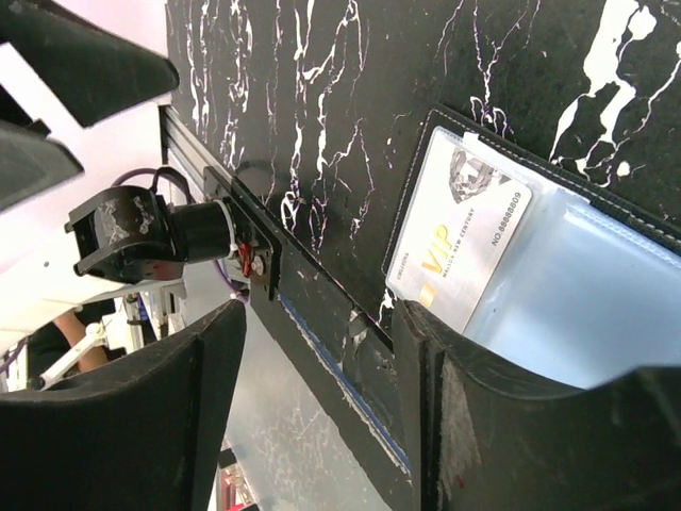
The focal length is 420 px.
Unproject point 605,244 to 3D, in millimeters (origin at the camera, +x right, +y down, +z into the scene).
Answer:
(88, -5, 138)

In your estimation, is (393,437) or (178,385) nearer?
(178,385)

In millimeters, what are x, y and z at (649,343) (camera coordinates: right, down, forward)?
(98, 27, 132)

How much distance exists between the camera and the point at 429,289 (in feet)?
0.701

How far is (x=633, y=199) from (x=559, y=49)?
0.194ft

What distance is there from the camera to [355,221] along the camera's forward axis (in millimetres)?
273

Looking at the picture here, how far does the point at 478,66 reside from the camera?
0.576 feet

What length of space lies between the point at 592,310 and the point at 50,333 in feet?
4.916

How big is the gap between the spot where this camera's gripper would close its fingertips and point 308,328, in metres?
0.223

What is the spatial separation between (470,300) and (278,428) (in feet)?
1.208

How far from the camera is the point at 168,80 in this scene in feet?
0.689

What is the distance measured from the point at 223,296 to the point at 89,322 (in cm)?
101.3

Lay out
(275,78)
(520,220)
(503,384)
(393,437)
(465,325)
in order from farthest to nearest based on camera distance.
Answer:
(275,78) → (393,437) → (465,325) → (520,220) → (503,384)

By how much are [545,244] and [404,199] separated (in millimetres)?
88

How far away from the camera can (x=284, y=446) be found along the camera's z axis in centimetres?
48.0

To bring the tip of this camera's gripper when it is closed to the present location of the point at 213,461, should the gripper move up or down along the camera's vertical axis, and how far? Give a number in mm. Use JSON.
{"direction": "down", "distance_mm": 35}

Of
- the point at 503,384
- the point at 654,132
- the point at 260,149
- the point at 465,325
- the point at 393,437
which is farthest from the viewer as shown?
the point at 260,149

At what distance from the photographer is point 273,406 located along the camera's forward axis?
0.481 metres

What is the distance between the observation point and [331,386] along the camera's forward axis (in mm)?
344

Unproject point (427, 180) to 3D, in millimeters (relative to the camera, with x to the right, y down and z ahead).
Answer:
(41, -38, 200)

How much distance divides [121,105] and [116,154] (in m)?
0.482

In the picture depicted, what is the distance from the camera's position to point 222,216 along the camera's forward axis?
426mm

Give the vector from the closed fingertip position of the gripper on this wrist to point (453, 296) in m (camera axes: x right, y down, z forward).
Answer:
(0.062, 0.001, 0.051)

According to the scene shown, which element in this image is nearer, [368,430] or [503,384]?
[503,384]

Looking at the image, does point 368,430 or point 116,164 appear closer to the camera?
point 368,430

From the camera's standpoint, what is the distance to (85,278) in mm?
371

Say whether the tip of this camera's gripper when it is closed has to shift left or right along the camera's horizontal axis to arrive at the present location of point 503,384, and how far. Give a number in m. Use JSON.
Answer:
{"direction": "right", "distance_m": 0.035}
